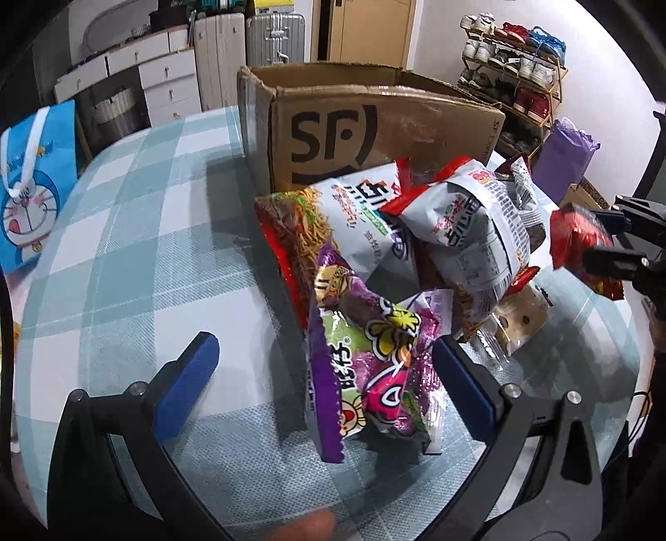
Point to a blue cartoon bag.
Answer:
(33, 187)

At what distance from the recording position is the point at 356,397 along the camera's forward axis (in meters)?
0.099

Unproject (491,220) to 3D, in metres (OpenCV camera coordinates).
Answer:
(0.089, -0.023, 0.117)

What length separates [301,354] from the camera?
0.154 metres

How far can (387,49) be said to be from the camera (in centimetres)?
173.2

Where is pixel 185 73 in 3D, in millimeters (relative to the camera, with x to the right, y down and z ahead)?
(-907, -1216, 1117)

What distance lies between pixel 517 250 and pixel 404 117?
0.382 ft

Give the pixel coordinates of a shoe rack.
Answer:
(515, 74)

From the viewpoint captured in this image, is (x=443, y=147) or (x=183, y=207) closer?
(x=443, y=147)

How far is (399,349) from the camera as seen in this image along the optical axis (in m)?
0.108

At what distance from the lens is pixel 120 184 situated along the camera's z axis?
0.264 meters

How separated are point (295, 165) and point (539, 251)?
0.283 meters

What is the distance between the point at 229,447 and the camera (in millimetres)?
111

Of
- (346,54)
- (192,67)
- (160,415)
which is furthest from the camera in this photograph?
(346,54)

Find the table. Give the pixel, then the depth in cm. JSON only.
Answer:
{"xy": [146, 249], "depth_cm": 19.6}

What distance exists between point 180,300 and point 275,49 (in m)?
1.776

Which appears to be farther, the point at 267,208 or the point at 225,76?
the point at 225,76

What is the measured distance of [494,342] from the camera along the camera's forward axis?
155 millimetres

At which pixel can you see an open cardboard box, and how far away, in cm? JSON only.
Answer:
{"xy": [374, 125], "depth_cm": 15.1}

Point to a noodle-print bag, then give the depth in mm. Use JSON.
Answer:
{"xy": [299, 233], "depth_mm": 149}

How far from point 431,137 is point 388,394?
18.8 cm

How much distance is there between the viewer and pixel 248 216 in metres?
0.228
